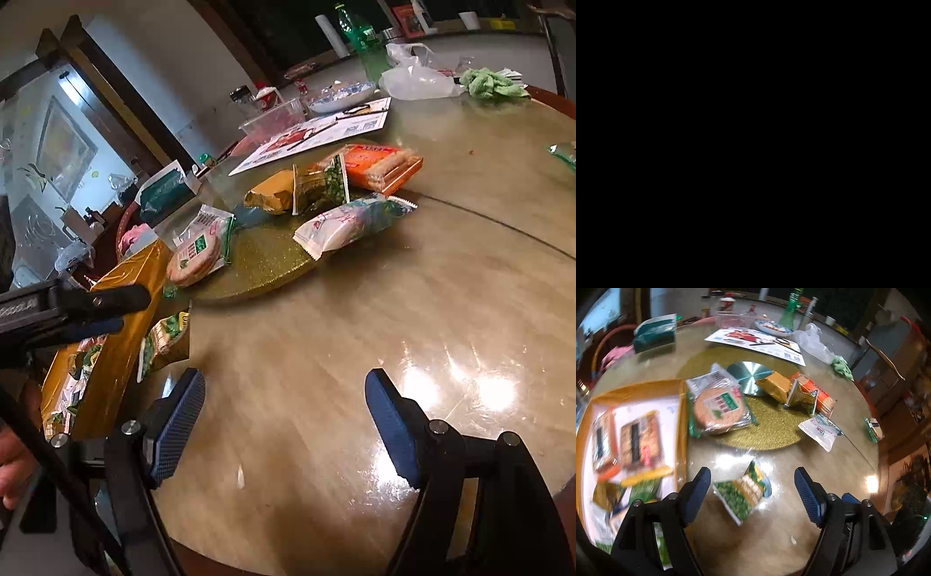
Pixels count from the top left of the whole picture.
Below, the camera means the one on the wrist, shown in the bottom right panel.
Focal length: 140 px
### Is the green pea snack packet @ (742, 492) nearer to the camera than the point at (741, 450), or the other way round?
The green pea snack packet @ (742, 492).

### Tell me the distance between the camera and the point at (755, 550).
Approximately 0.142 metres.

### closer to camera: the gold tray @ (682, 429) or the point at (760, 509)?
The gold tray @ (682, 429).

### distance camera the point at (851, 384)
Approximately 0.449 metres.

### Looking at this photo, would you say the point at (742, 475) is nearer to the camera than the point at (793, 450)? Return a boolean.
True

